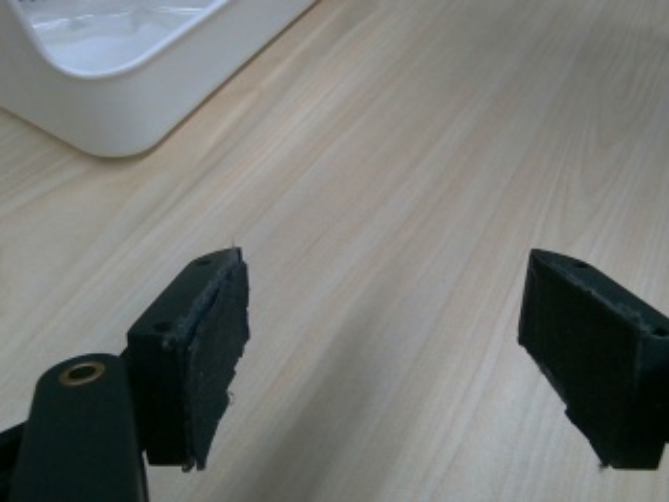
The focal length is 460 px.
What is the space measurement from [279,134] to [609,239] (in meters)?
0.169

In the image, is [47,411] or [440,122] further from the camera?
[440,122]

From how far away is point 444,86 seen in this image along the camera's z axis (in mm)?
256

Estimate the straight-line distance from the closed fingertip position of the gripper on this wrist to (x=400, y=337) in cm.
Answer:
6.8

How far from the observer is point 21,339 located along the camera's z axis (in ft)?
0.500

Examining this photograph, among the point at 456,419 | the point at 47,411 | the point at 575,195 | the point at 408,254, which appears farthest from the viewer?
the point at 575,195

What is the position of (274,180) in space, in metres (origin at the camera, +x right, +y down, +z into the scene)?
(-0.026, -0.031, 0.203)

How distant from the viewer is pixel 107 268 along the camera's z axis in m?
0.170

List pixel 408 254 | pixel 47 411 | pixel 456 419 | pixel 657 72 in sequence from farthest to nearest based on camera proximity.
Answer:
pixel 657 72 → pixel 408 254 → pixel 456 419 → pixel 47 411

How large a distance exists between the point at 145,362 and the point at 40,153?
163mm

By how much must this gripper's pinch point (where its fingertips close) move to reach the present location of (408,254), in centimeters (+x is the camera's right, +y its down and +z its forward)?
(2.0, -0.6, 8.2)

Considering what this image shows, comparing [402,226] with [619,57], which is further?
[619,57]

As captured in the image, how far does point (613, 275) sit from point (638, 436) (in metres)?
0.162

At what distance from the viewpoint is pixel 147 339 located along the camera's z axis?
0.069 metres

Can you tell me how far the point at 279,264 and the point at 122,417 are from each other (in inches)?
4.88

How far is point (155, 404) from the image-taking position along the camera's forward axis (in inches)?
2.79

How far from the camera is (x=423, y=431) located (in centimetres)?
15.9

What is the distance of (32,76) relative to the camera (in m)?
0.162

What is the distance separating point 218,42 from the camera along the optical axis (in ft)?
0.673

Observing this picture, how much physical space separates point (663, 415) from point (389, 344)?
11.0cm

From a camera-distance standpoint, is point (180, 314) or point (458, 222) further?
point (458, 222)

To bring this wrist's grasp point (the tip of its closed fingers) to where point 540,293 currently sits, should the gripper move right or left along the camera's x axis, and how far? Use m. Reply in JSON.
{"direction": "right", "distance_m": 0.029}

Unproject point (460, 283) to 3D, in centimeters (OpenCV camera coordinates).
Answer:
(5.4, 1.4, 19.2)

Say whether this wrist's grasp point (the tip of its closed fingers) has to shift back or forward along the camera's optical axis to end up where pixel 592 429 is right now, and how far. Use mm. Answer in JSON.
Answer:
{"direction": "back", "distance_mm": 37}

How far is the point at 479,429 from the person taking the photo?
0.162 m

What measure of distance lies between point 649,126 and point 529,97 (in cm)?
7.8

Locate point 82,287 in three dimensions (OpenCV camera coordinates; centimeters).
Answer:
(-9.1, 1.3, 16.5)
